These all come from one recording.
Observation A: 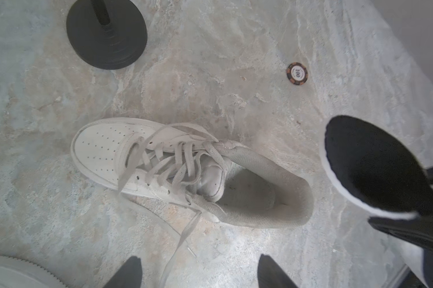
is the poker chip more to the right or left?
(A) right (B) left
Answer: A
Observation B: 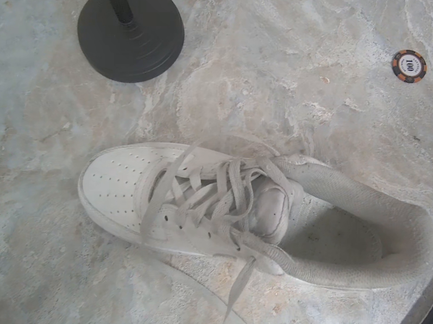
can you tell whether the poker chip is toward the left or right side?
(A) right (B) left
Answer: A
